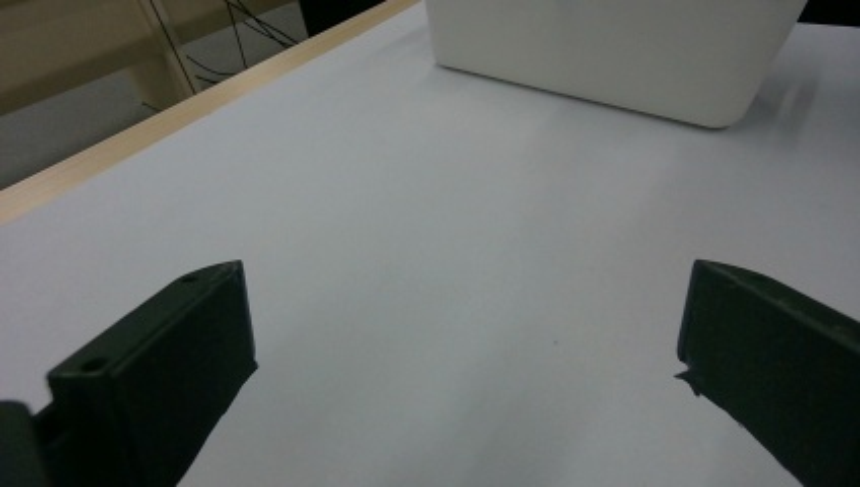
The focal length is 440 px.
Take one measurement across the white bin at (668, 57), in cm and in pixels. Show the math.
True size ≈ 25.4 cm
Opposite edges: (441, 63), (769, 63)
Size in the image = 769 − 441 = 328 px
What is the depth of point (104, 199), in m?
0.308
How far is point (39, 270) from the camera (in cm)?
26.1
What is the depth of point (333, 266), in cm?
25.2
